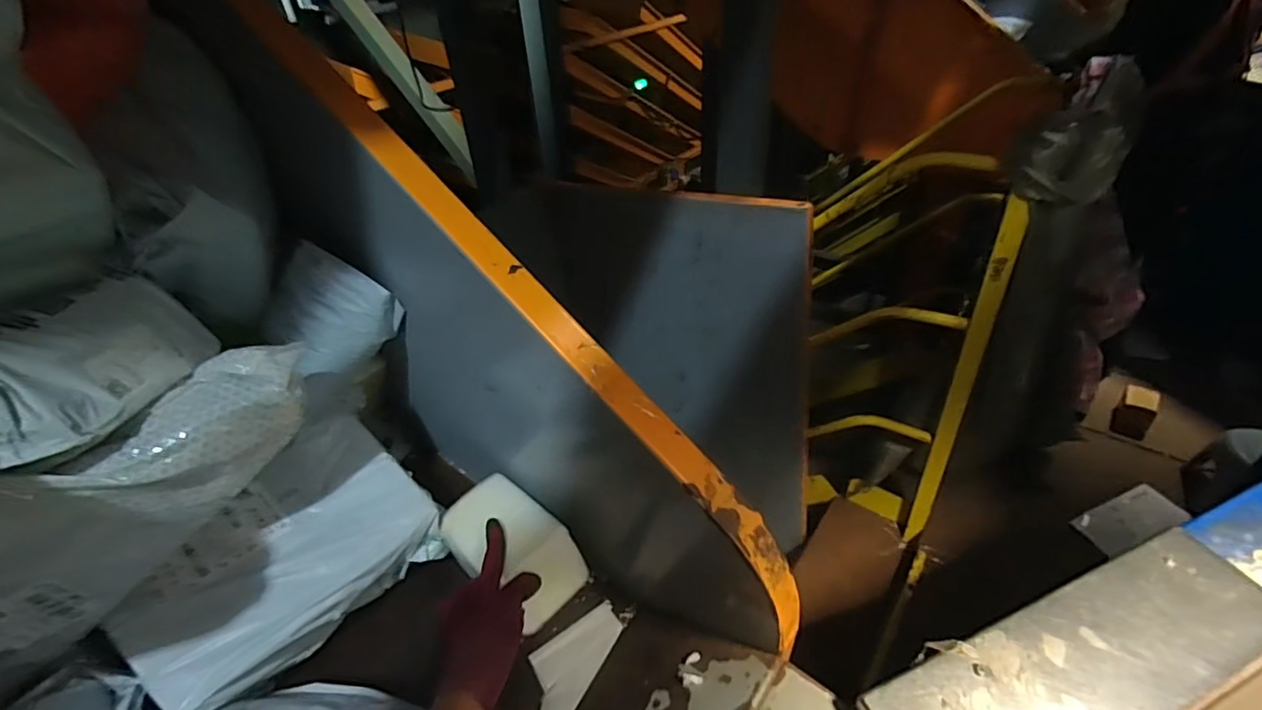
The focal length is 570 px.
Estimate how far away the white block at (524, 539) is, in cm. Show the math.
Opposite edges: (464, 493), (567, 602)
True span ≈ 17.6 cm
Apparent span = √((567 - 464)² + (602 - 493)²) = 150 px
Distance from the camera = focal length · true span / apparent span = 570 · 17.6 / 150 = 66.9 cm
